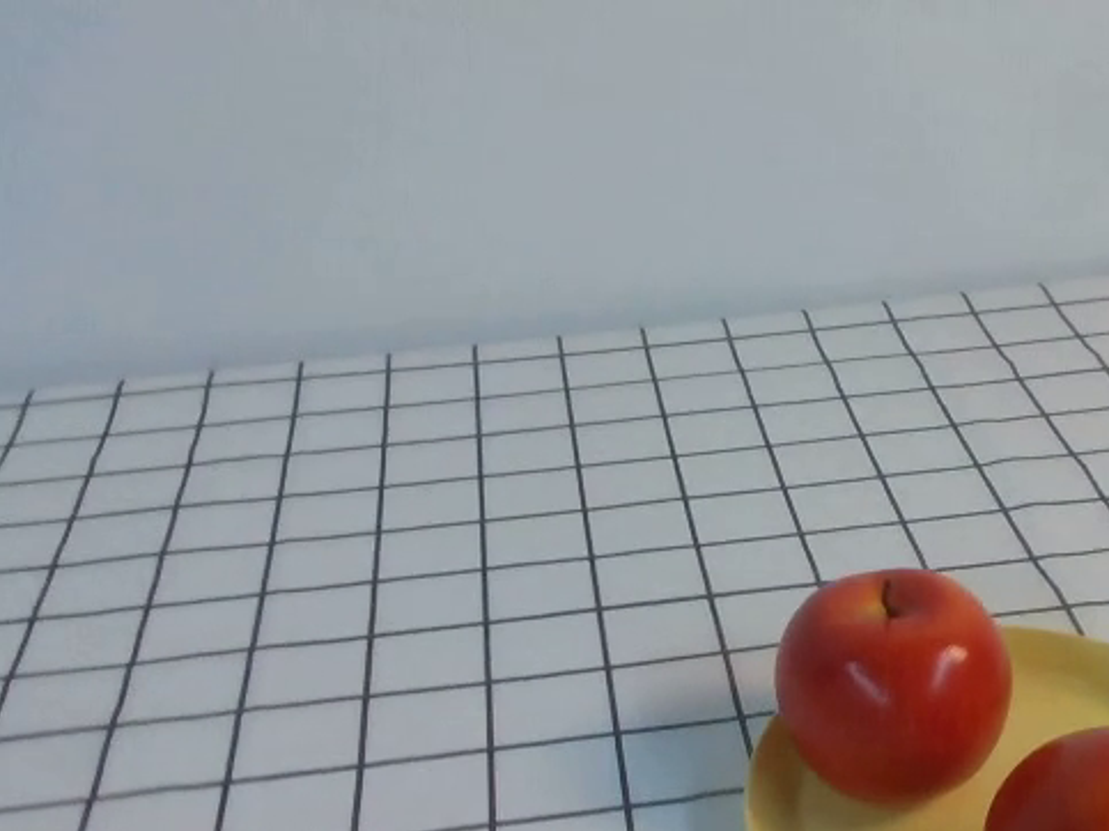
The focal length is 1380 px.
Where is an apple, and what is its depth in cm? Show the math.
Position in the image: (892, 659)
Endpoints: (777, 686), (1009, 686)
Apparent size = 1009 - 777 = 232 px
True size ≈ 7.5 cm
Depth = focal length × true size / apparent size = 1380 × 7.5 / 232 = 44.6 cm
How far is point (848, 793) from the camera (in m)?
0.465
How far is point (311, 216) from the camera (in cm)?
71.8
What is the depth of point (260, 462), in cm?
68.6
